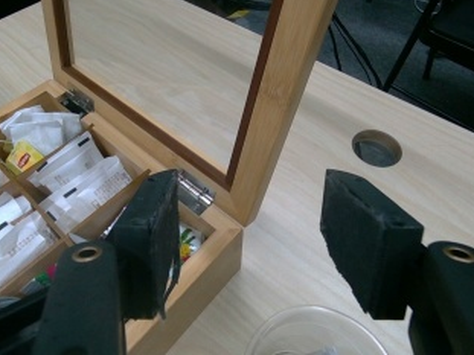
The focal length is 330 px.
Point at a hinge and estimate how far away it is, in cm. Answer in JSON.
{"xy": [197, 194], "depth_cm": 22.6}
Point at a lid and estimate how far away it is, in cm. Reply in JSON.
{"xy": [154, 55], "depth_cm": 22.5}
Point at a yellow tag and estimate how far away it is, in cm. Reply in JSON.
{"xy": [23, 157], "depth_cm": 26.5}
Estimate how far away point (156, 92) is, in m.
0.232
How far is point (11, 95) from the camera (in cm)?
40.1
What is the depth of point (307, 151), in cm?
34.1
